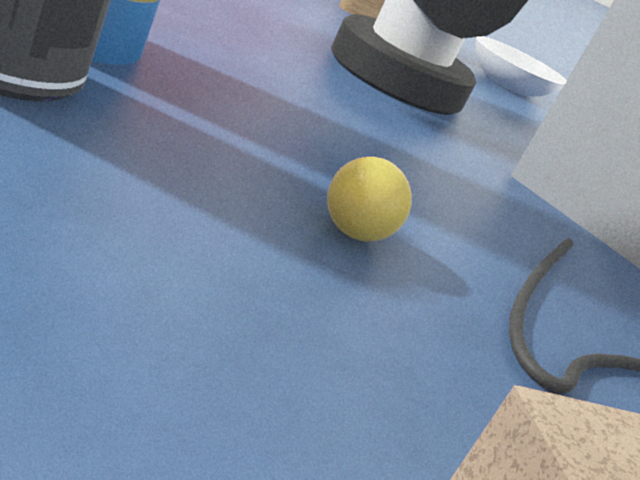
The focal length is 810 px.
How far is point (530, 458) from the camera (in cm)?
23.4
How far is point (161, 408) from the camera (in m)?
0.25
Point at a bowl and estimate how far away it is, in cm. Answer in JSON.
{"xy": [513, 73], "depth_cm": 90.6}
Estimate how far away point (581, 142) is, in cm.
60.0
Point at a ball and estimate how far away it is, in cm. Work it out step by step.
Position in the image: (369, 199)
Edges: (327, 199), (411, 199)
Apparent size = 411 - 327 = 84 px
Actual size: about 4.2 cm
Distance = focal length * actual size / apparent size = 810 * 4.2 / 84 = 40.5 cm
